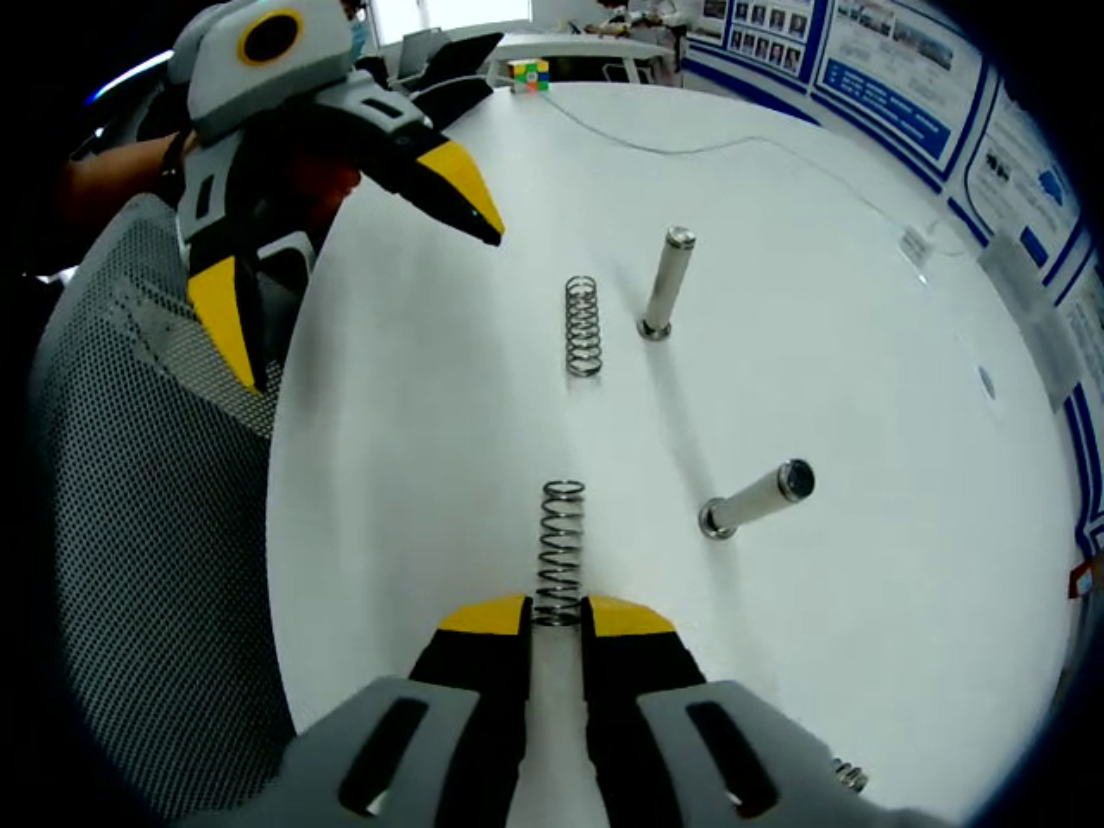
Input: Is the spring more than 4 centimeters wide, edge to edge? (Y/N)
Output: N
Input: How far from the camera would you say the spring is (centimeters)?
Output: 12.6
